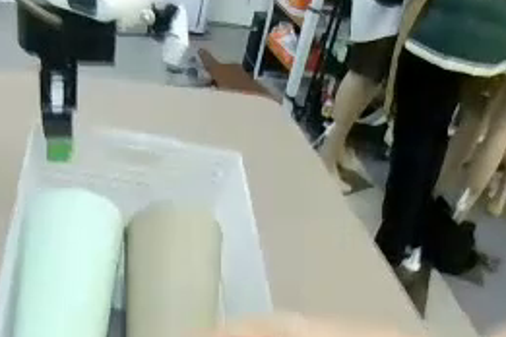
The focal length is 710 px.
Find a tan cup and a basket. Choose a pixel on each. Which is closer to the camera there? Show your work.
Tan cup: pixel (173, 239), depth ≈ 56.4 cm
Basket: pixel (138, 171), depth ≈ 69.0 cm
Compare the depths: 56.4 < 69.0
Closer to the camera: tan cup
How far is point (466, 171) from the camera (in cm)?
233.4
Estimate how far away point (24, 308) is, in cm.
51.6
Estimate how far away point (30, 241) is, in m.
0.554
